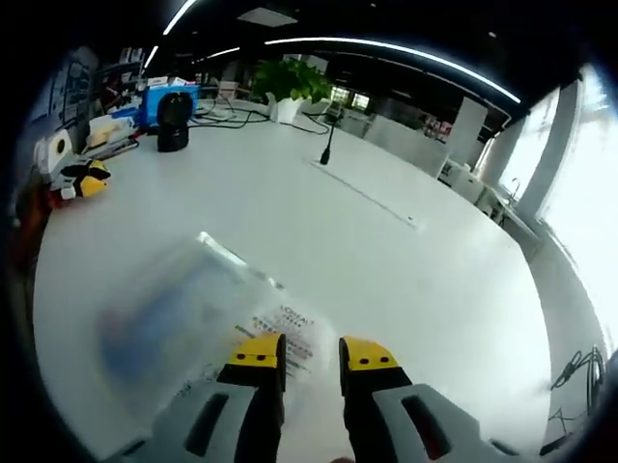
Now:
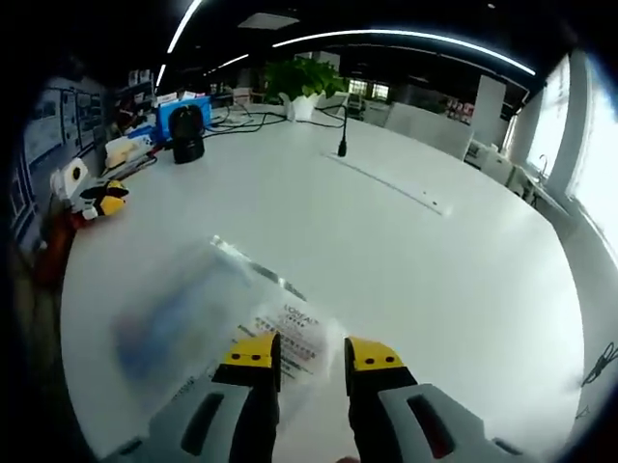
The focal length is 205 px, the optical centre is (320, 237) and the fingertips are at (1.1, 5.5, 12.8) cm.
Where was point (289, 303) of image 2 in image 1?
[284, 303]
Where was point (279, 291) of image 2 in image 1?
[273, 292]
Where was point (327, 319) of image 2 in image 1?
[321, 320]
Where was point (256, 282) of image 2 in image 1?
[249, 282]
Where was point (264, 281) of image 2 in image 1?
[256, 281]
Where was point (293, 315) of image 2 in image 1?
[289, 316]
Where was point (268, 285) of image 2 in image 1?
[262, 285]
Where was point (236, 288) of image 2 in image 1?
[229, 288]
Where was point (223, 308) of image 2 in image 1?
[218, 307]
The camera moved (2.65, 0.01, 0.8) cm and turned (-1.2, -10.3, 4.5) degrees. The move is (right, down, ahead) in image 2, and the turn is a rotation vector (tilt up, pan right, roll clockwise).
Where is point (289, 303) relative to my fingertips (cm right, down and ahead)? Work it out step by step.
In image 1: (284, 303)
Lens distortion: small
With the camera's turn undone = (284, 303) rotated by (1.2, 10.3, -4.5) degrees = (326, 299)
Parallax in x = 326 − 289 = 37 px
Pixels from centre = 326 − 320 = 6 px
Depth = (focal length × move right − pixels from centre × move ahead) ÷ parallax = (205 × 2.65 − 6 × 0.8) ÷ 37 = (543.25 − 4.8) ÷ 37 = 538.45 ÷ 37 = 14.6 cm
Right of the camera ≈ -2.3 cm
Down from the camera ≈ 4.8 cm
From the fingertips = (right, down, depth) − fingertips = (-2.3, 4.8, 14.6) − (1.1, 5.5, 12.8) = (-3.4, -0.7, 1.8) cm
Between the fingers? no
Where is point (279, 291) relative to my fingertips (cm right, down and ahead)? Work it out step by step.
In image 1: (273, 292)
Lens distortion: small
With the camera's turn undone = (273, 292) rotated by (1.2, 10.3, -4.5) degrees = (315, 288)
Parallax in x = 315 − 279 = 36 px
Pixels from centre = 315 − 320 = -5 px
Depth = (focal length × move right − pixels from centre × move ahead) ÷ parallax = (205 × 2.65 − (-5) × 0.8) ÷ 36 = (543.25 − (-4)) ÷ 36 = 547.25 ÷ 36 = 15.2 cm
Right of the camera ≈ -3.1 cm
Down from the camera ≈ 4.2 cm
From the fingertips = (right, down, depth) − fingertips = (-3.1, 4.2, 15.2) − (1.1, 5.5, 12.8) = (-4.2, -1.3, 2.4) cm
Between the fingers? no
